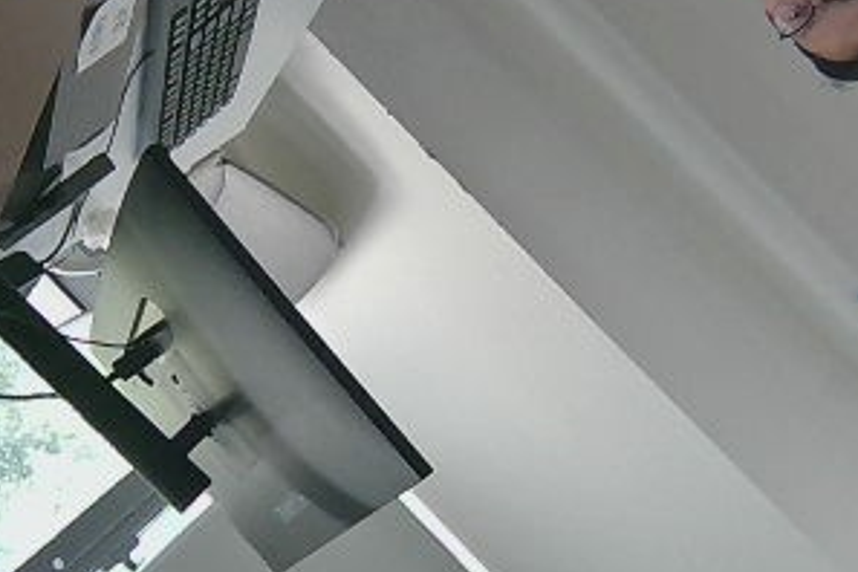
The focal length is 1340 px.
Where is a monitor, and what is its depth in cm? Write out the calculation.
Location: (212, 351)
Edges: (114, 237), (353, 523)
Apparent size = √((353 - 114)² + (523 - 237)²) = 373 px
True size ≈ 31.0 cm
Depth = focal length × true size / apparent size = 1340 × 31.0 / 373 = 111.4 cm
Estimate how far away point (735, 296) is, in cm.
245.8
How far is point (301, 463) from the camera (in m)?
1.115
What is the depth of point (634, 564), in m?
2.631
